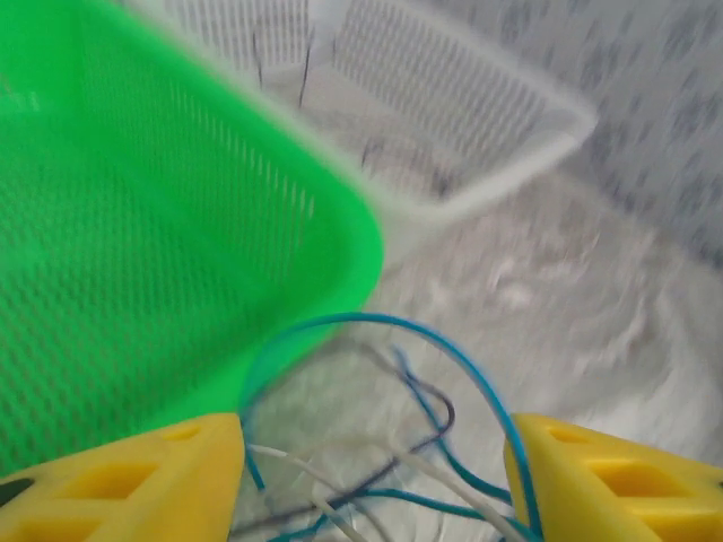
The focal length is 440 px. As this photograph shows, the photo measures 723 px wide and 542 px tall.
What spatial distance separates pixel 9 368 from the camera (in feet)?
0.731

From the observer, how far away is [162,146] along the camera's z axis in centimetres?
30.7

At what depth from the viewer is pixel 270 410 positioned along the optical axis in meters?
0.248

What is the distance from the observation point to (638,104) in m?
0.496

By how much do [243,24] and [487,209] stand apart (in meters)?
0.304

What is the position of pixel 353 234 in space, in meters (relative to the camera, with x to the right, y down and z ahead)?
(-0.007, -0.018, 0.220)

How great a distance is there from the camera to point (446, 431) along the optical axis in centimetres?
26.6

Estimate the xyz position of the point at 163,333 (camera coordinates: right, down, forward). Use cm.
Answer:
(-11.8, 3.6, 25.6)

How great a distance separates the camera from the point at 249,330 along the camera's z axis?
0.272 metres

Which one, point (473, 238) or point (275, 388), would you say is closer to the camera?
point (275, 388)

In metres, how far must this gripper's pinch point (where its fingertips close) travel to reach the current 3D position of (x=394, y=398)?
0.185

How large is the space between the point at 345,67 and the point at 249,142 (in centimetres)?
30.5

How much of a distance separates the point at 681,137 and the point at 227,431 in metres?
0.576

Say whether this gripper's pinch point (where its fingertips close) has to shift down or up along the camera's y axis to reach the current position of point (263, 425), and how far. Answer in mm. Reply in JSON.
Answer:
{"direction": "down", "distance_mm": 49}

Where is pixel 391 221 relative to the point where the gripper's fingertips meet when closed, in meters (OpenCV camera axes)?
(0.011, -0.061, 0.140)

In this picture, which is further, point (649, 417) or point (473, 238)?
point (473, 238)

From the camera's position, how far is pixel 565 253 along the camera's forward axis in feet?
1.354

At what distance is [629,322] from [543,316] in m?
0.086

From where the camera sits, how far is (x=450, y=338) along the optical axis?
0.313 metres

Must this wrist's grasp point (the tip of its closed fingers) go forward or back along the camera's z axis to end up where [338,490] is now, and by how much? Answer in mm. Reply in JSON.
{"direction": "forward", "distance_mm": 136}

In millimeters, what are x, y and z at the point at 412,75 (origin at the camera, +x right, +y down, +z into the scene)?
(48, -208, 467)

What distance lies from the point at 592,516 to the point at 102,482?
0.073 m

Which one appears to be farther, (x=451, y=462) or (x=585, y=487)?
(x=451, y=462)

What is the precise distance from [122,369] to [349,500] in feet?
0.457

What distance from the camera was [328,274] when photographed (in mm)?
233

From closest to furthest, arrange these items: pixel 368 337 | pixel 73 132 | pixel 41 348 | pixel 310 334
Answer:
pixel 310 334 < pixel 41 348 < pixel 368 337 < pixel 73 132

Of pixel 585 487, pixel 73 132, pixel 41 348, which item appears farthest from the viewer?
pixel 73 132
